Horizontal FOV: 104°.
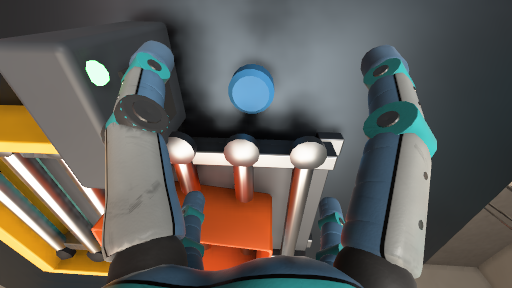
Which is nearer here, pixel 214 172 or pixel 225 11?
pixel 225 11

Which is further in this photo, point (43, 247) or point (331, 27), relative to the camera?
point (43, 247)

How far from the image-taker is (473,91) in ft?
0.809

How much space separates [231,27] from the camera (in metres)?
0.221

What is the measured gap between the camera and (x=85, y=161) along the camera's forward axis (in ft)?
0.517

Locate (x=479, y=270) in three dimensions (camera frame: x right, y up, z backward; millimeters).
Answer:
(2355, -1333, -2109)

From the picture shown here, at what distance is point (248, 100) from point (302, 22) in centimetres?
10.1

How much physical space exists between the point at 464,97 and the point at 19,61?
0.420 meters

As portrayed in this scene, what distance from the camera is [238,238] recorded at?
248mm

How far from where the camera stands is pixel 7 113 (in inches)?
10.66

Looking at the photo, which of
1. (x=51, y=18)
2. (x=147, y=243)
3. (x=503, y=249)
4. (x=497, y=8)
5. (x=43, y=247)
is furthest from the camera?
(x=503, y=249)

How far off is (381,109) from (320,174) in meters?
0.236

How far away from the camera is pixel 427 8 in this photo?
202 millimetres

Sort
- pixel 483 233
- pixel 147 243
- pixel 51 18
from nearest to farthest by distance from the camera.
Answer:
1. pixel 147 243
2. pixel 51 18
3. pixel 483 233

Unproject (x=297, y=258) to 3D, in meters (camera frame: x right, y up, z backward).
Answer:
(0.007, -0.020, -0.035)

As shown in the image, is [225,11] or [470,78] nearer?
[225,11]

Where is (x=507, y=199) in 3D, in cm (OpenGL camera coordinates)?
(192.2, -42.4, -153.0)

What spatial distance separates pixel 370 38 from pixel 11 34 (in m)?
0.417

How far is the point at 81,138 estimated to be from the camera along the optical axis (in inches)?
5.68

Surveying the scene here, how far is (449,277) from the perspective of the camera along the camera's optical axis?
2.056 m

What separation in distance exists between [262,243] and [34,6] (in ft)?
1.222

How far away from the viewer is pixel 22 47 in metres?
0.111

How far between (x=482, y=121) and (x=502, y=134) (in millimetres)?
43
